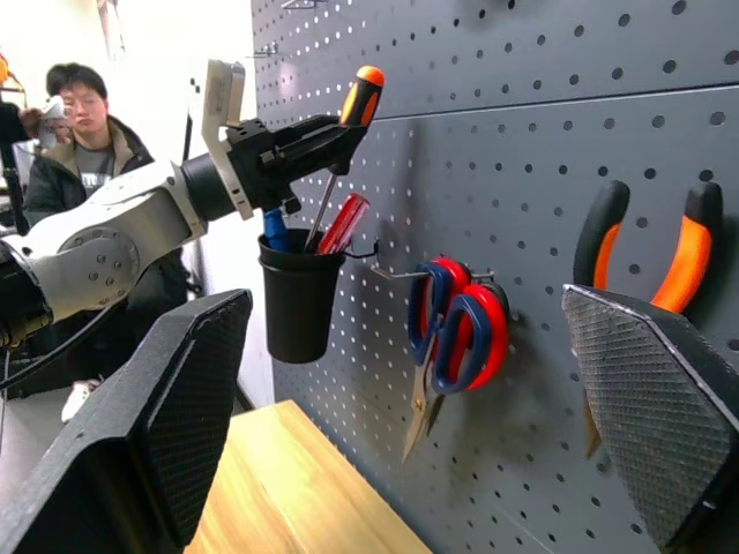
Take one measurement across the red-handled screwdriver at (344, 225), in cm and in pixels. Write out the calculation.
True size ≈ 6.0 cm
Edges: (326, 254), (362, 198)
Size in the image = √((362 − 326)² + (254 − 198)²) = 67 px
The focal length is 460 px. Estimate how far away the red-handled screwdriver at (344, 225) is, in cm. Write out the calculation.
Distance = focal length × true size / size in the image = 460 × 6.0 / 67 = 41.2 cm
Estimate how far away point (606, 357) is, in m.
0.088
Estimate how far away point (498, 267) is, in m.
0.323
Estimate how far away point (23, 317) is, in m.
0.271
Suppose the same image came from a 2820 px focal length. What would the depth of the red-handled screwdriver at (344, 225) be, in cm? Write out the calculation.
Distance = focal length × true size / size in the image = 2820 × 6.0 / 67 = 252.5 cm
